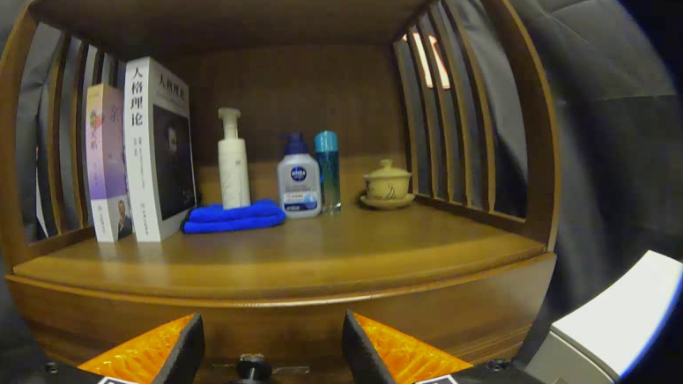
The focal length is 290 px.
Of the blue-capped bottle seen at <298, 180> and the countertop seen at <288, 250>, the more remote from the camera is the blue-capped bottle.
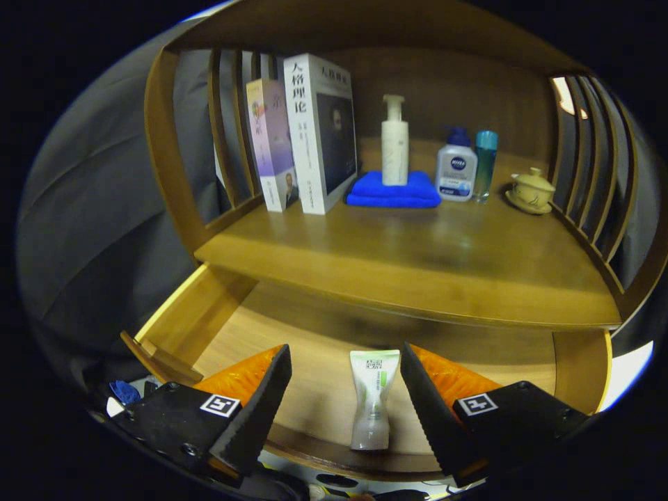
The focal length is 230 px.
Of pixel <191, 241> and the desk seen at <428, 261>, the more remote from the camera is pixel <191, 241>.
